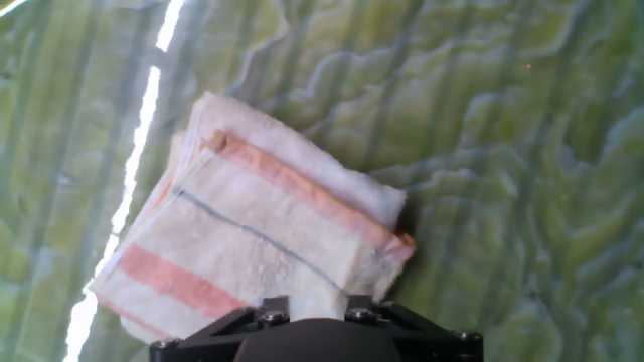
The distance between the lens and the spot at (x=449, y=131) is 35.1 cm.
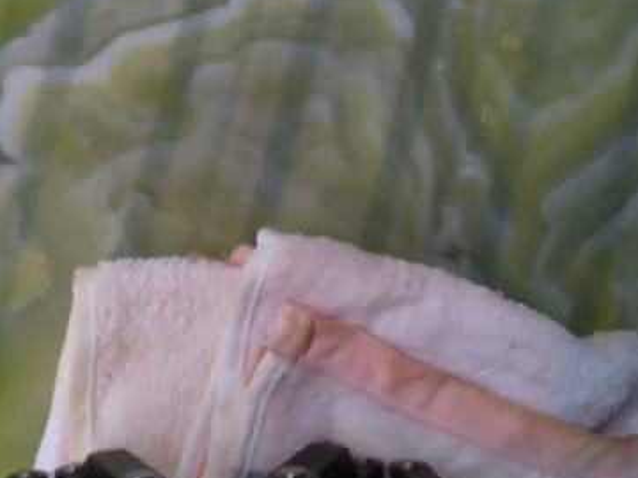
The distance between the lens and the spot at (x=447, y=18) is 29.1 cm.
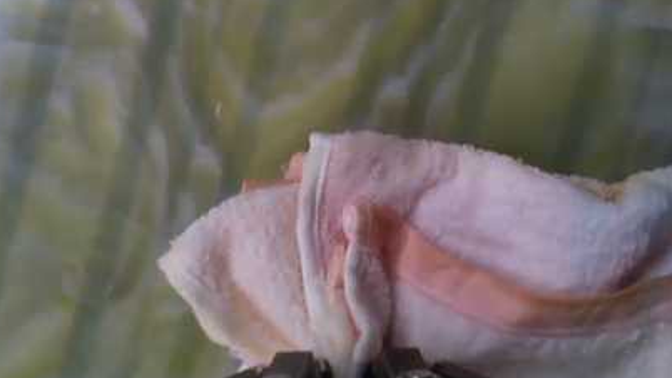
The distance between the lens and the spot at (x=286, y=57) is 28.4 cm.
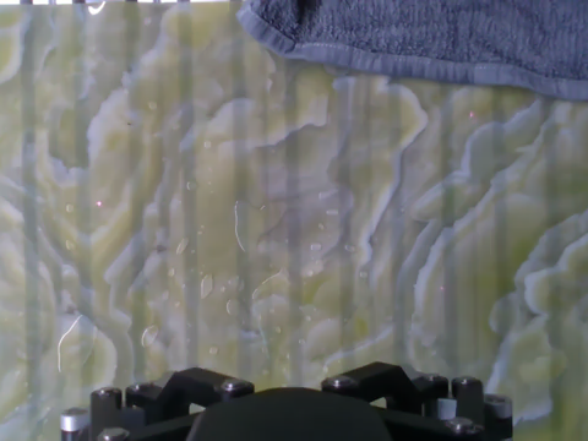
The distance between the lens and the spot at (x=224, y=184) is 42.7 cm.
